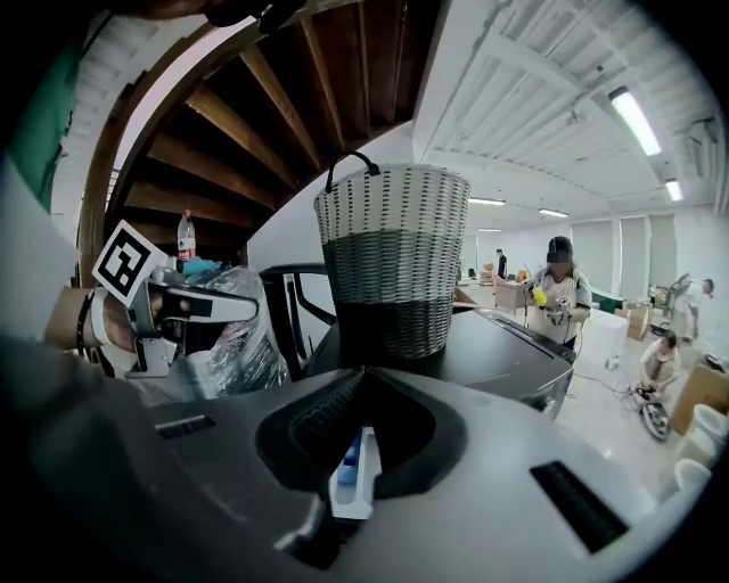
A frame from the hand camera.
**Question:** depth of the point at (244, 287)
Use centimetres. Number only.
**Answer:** 53.2

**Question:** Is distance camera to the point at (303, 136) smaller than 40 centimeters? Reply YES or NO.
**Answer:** NO

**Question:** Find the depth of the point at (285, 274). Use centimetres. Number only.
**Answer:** 104.5

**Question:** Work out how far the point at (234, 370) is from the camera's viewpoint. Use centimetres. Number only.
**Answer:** 40.9

